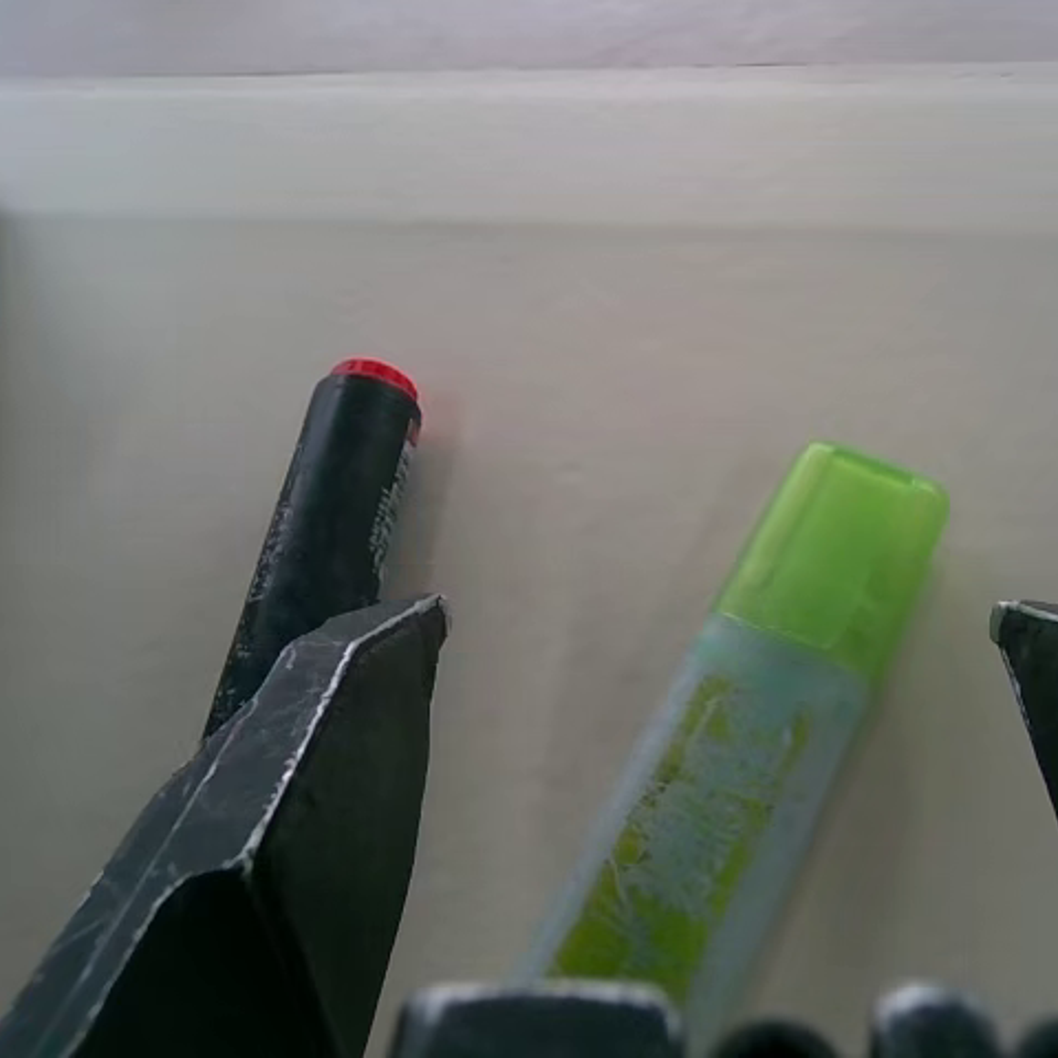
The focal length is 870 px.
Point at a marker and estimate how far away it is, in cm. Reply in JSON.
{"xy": [327, 530], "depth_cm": 13.7}
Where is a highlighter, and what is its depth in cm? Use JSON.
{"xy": [735, 770], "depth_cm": 11.3}
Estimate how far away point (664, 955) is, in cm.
10.6
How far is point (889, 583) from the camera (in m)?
0.123
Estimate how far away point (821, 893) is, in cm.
11.2
